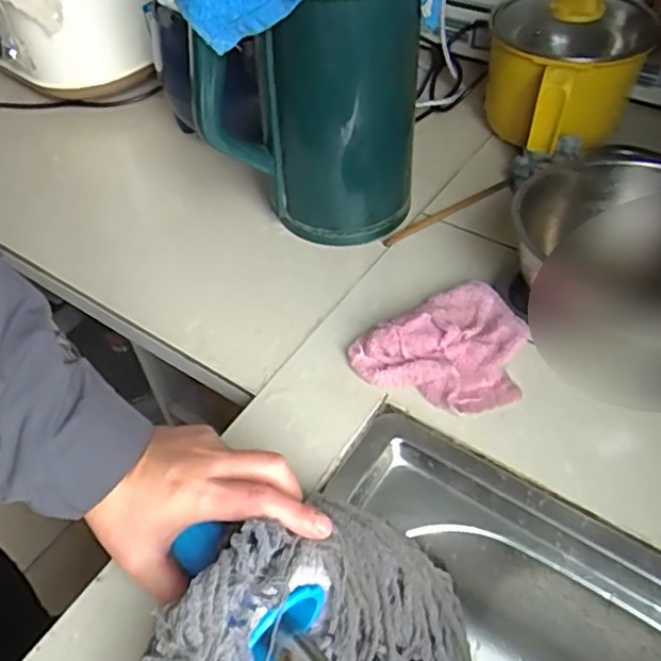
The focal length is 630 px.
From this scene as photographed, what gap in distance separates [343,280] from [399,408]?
0.489ft

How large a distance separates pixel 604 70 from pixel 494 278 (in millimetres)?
246

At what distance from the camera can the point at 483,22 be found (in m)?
0.778

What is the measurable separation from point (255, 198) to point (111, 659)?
44.2cm

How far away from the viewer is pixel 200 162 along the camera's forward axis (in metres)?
0.741

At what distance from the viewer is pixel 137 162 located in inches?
31.45

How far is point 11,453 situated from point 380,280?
13.79 inches

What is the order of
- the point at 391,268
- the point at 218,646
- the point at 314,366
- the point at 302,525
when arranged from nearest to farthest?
the point at 218,646 < the point at 302,525 < the point at 314,366 < the point at 391,268

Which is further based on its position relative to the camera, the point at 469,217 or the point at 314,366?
the point at 469,217

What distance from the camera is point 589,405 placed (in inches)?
19.97

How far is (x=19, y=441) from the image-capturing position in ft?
1.157

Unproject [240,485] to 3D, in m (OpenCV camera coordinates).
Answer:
(-0.053, 0.091, 0.375)

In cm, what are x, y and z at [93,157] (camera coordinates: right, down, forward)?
(-32.1, -23.5, 83.3)

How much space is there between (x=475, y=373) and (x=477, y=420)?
3.8cm

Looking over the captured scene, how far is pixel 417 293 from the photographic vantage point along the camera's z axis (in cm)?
57.9

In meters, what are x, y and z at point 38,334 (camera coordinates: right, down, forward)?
(-0.169, 0.002, 0.362)

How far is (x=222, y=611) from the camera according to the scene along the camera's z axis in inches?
12.83

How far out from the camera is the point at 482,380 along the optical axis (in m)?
0.504

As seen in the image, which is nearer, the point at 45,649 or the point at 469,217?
the point at 45,649

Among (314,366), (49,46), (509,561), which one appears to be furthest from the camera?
(49,46)

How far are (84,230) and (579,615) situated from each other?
70.5 centimetres

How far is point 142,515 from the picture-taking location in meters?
0.373

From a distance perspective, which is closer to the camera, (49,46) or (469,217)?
(469,217)
